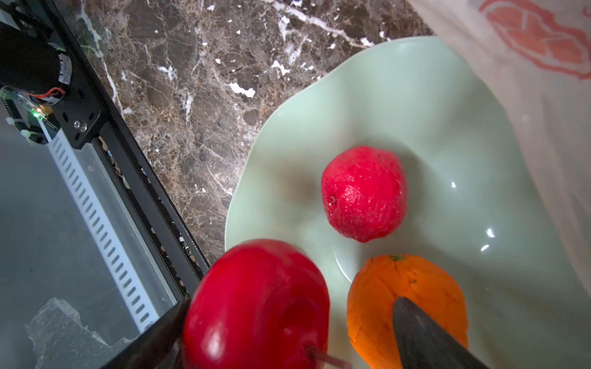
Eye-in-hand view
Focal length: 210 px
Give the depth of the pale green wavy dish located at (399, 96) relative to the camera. Roughly 12.3 cm.
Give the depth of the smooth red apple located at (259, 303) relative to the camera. Roughly 6.6 cm.
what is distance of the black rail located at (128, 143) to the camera Roughly 25.5 cm.
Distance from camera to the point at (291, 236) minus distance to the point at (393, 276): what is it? Roughly 5.7 cm.
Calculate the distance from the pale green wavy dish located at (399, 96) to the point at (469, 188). Roughly 7.5 cm.
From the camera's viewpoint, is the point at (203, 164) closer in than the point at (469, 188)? No.
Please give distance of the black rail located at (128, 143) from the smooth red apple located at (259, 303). Roughly 28.3 cm.
